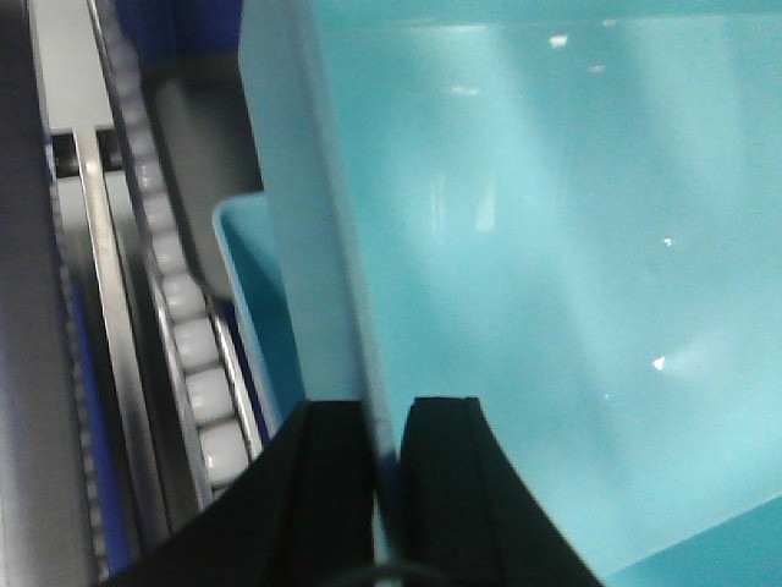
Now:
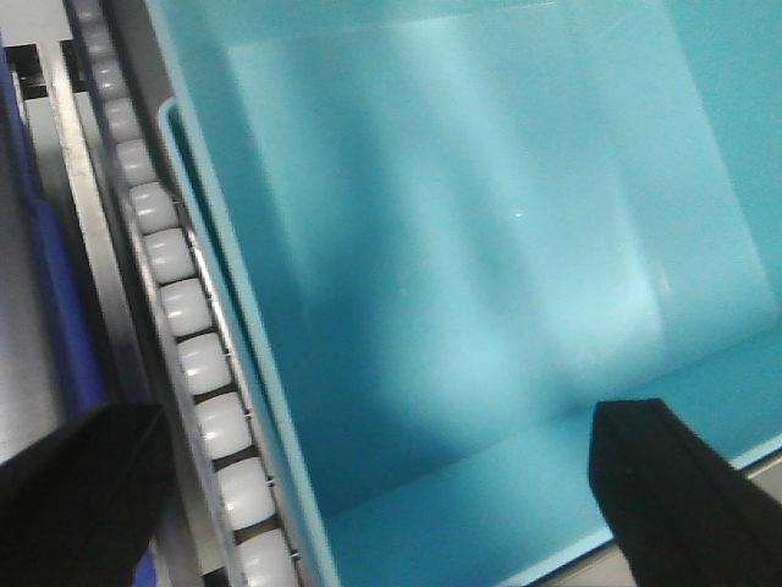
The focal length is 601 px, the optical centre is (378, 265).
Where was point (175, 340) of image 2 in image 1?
[197, 430]
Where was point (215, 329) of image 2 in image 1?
[237, 419]
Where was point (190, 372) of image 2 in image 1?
[209, 464]
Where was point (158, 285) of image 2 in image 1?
[183, 374]
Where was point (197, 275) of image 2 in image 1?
[221, 363]
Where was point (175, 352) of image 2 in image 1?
[197, 443]
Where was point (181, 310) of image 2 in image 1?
[204, 399]
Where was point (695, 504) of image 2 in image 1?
on the gripper
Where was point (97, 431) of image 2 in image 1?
on the gripper
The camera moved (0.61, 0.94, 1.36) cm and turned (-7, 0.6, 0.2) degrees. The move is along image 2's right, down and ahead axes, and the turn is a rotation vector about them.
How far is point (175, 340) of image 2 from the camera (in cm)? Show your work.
In image 1: (197, 430)
Lens distortion: small
Corrected for the turn = (197, 430) rotated by (7, -0.6, -0.2) degrees = (195, 354)
Shift in x = 195 - 175 = 20 px
Pixels from centre = 195 - 378 = -183 px
Depth = (focal length × move right - pixels from centre × move ahead) / shift = (601 × 0.61 - (-183) × 1.36) / 20 = (366.61 - (-248.88)) / 20 = 615.49 / 20 = 30.8 cm
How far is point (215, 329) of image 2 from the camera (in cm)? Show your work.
In image 1: (237, 419)
Lens distortion: small
Corrected for the turn = (237, 419) rotated by (7, -0.6, -0.2) degrees = (234, 344)
Shift in x = 234 - 215 = 19 px
Pixels from centre = 234 - 378 = -144 px
Depth = (focal length × move right - pixels from centre × move ahead) / shift = (601 × 0.61 - (-144) × 1.36) / 19 = (366.61 - (-195.84)) / 19 = 562.45 / 19 = 29.6 cm
